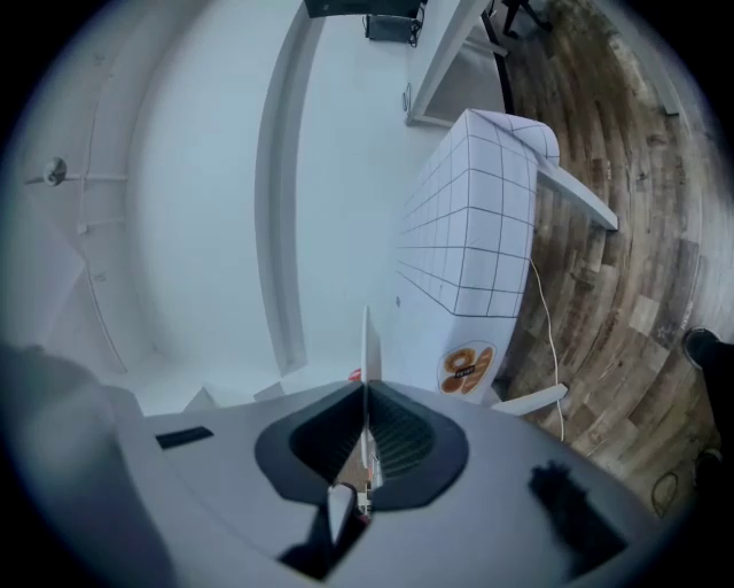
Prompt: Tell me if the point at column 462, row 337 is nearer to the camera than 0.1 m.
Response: No

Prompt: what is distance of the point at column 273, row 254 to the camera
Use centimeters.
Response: Relative to the camera, the point at column 273, row 254 sits at a depth of 61.3 cm.

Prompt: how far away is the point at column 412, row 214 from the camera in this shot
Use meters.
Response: The range from the camera to the point at column 412, row 214 is 0.637 m.

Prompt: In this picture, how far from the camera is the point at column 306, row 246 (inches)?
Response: From the lens, the point at column 306, row 246 is about 24.8 in away.

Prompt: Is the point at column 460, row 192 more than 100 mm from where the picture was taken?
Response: Yes

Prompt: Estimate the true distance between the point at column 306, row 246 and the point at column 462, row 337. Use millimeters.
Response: A string stretched from the point at column 306, row 246 to the point at column 462, row 337 would measure 589 mm.

